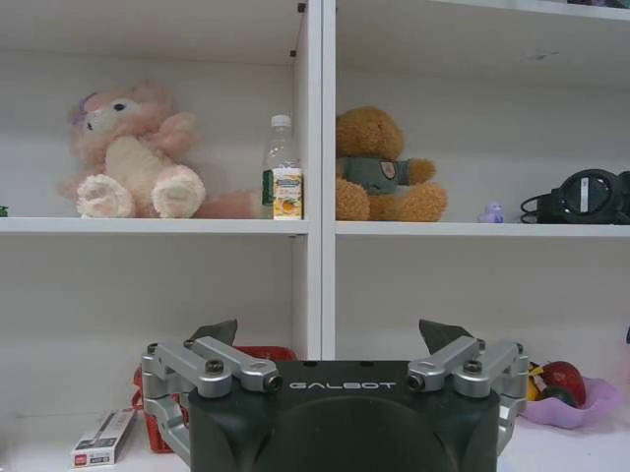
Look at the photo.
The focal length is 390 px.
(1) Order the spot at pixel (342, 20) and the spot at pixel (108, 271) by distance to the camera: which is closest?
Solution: the spot at pixel (342, 20)
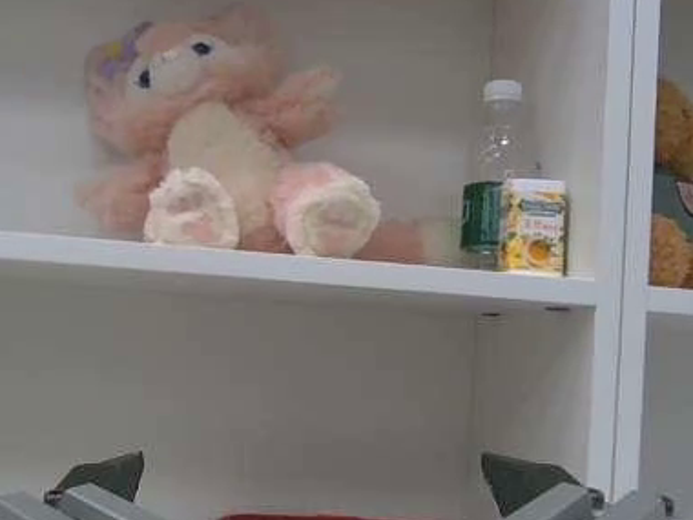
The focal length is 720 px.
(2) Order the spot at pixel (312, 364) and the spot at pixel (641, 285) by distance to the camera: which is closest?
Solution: the spot at pixel (641, 285)
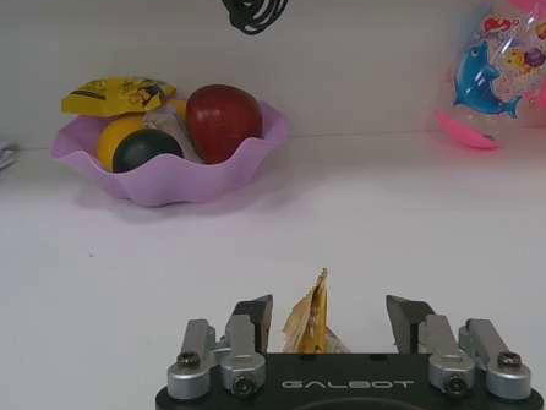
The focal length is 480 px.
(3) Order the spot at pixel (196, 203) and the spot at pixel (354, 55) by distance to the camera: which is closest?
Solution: the spot at pixel (196, 203)
